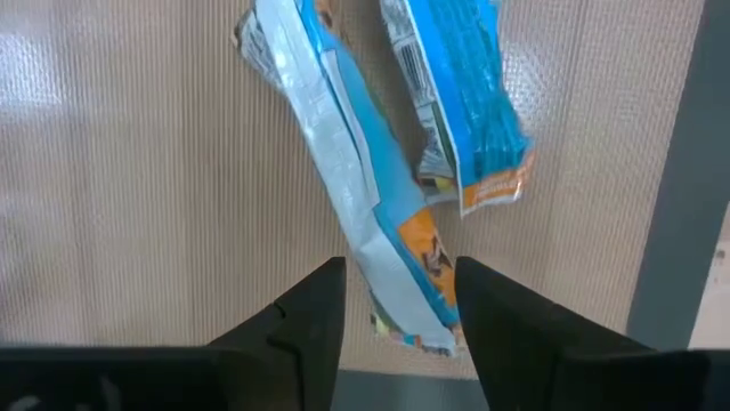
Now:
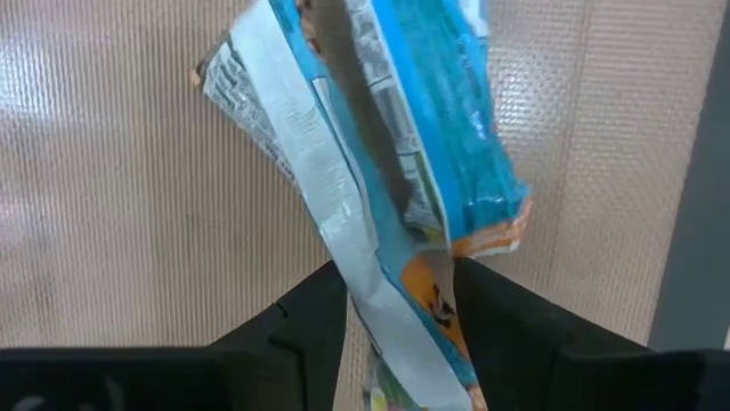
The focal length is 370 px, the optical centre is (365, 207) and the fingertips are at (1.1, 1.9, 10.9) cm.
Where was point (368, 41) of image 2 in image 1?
[393, 3]
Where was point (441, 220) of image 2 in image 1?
[454, 166]
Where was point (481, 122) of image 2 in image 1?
[492, 74]
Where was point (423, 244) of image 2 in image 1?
[433, 196]
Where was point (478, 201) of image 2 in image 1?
[487, 149]
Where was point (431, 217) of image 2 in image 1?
[445, 164]
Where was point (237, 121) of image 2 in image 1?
[270, 83]
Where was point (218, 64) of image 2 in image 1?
[248, 31]
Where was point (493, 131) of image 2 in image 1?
[501, 82]
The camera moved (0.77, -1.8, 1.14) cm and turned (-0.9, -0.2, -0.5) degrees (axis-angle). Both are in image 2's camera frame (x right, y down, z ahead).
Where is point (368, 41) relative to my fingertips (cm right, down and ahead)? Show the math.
In image 1: (393, 3)
Lens distortion: small
Without the rotation = (393, 3) rotated by (0.9, 0.2, 0.5) degrees = (396, -4)
Shift in y = -4 − 41 = -45 px
Pixels from centre = -4 − 207 = -211 px
Depth = (focal length × move down − pixels from centre × move ahead) ÷ shift = (370 × (-1.8) − (-211) × 1.14) ÷ (-45) = (-666 − (-240.54)) ÷ (-45) = -425.46 ÷ (-45) = 9.5 cm
Right of the camera = (x − centre x) × depth ÷ focal length = (368 − 365) × 9.5 ÷ 370 = 0.1 cm
Down from the camera = (y − centre y) × depth ÷ focal length = (41 − 207) × 9.5 ÷ 370 = -4.3 cm
Offset = (right, down, depth) − fingertips = (0.1, -4.3, 9.5) − (1.1, 1.9, 10.9) = (-1.0, -6.2, -1.4) cm
Between the fingers? no
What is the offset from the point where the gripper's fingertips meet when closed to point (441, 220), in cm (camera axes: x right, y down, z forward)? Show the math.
In image 1: (454, 166)
Lens distortion: small
Without the rotation = (454, 166) rotated by (0.9, 0.2, 0.5) degrees = (456, 161)
Shift in y = 161 − 220 = -59 px
Pixels from centre = 161 − 207 = -46 px
Depth = (focal length × move down − pixels from centre × move ahead) ÷ shift = (370 × (-1.8) − (-46) × 1.14) ÷ (-59) = (-666 − (-52.44)) ÷ (-59) = -613.56 ÷ (-59) = 10.4 cm
Right of the camera = (x − centre x) × depth ÷ focal length = (441 − 365) × 10.4 ÷ 370 = 2.1 cm
Down from the camera = (y − centre y) × depth ÷ focal length = (220 − 207) × 10.4 ÷ 370 = 0.4 cm
Offset = (right, down, depth) − fingertips = (2.1, 0.4, 10.4) − (1.1, 1.9, 10.9) = (1.0, -1.5, -0.5) cm
Between the fingers? maybe
